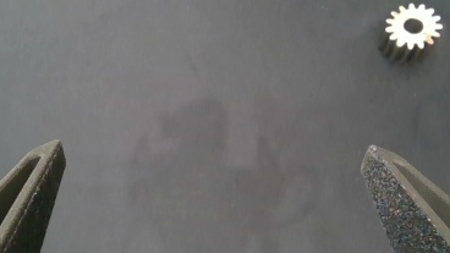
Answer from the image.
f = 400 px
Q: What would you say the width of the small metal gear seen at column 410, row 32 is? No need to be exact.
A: 3 centimetres.
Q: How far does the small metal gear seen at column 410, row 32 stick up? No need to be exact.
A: 3 centimetres.
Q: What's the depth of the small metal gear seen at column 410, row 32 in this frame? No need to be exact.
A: 33 centimetres.
